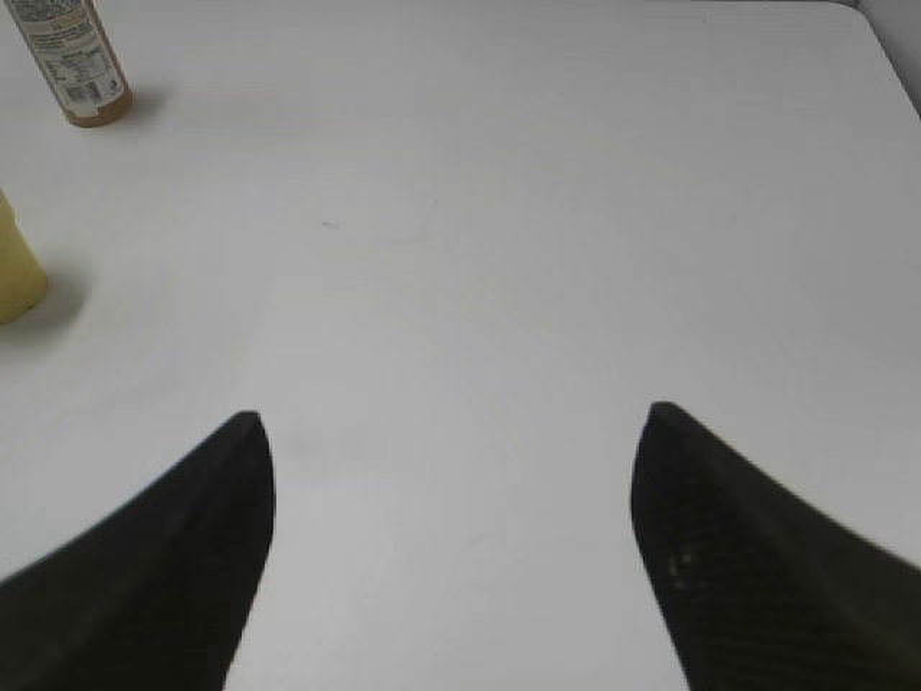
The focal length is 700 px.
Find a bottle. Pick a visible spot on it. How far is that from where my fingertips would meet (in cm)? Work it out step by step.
Where the fingertips would meet: pixel (456, 467), depth ~ 12.1 cm
Bottle: pixel (65, 36), depth ~ 46.6 cm
Ahead = object depth - fingertip depth = 46.6 - 12.1 = 34.5 cm
Right of the fingertips ~ -26.0 cm
Down from the fingertips ~ -21.0 cm
Straight-line distance = sqrt(ahead**2 + right**2 + down**2) = sqrt(34.5**2 + (-26.0)**2 + (-21.0)**2) = 48.0 cm
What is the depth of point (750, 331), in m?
0.394
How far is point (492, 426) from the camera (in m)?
0.363
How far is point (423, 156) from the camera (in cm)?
49.0
